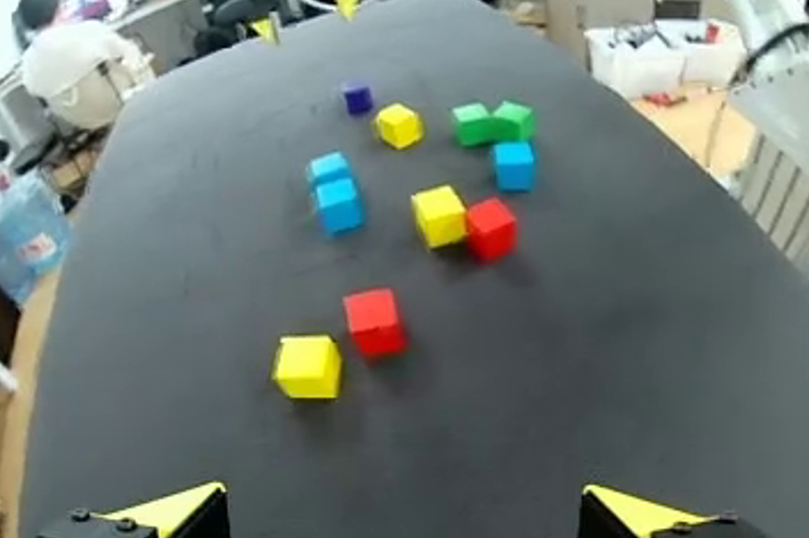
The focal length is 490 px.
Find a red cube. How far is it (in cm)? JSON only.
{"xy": [371, 311], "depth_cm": 31.6}
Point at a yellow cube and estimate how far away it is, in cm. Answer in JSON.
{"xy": [311, 362], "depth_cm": 30.1}
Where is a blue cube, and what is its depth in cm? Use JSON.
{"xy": [513, 162], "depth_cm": 38.5}
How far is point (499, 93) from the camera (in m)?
0.516
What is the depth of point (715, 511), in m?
0.223
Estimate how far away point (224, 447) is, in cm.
30.4
